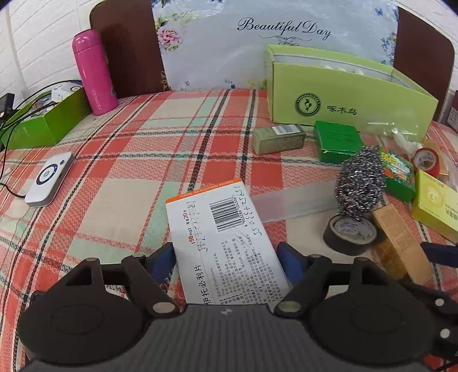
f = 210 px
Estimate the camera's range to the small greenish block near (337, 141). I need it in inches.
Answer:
8.6 inches
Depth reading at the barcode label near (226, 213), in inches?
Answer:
5.9 inches
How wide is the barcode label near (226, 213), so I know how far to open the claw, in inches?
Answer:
0.8 inches
